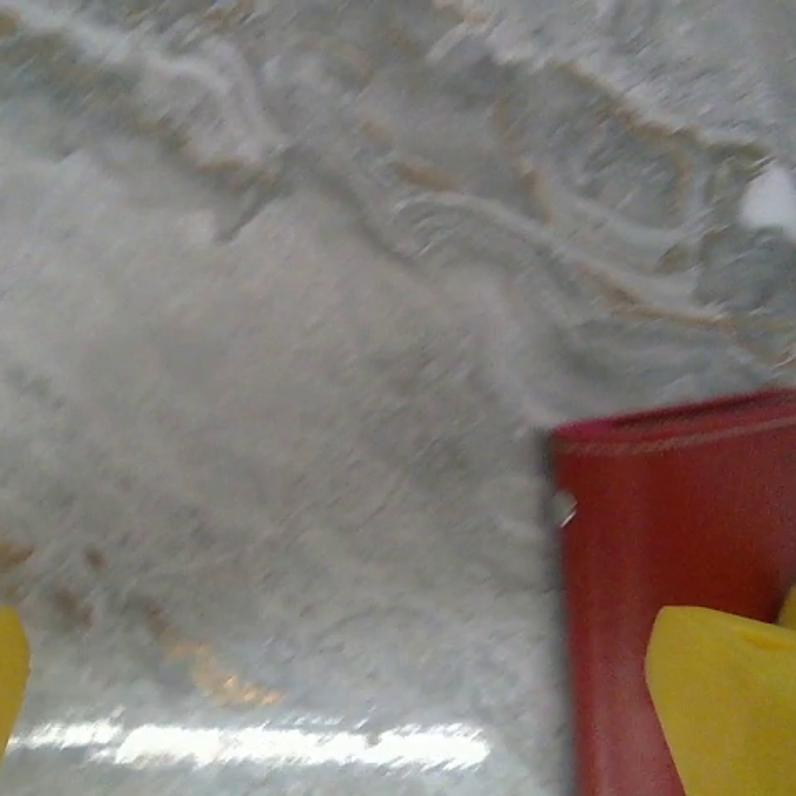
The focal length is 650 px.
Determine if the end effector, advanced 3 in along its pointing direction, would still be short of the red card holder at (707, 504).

Nope

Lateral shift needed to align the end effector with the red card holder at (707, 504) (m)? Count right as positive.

0.075

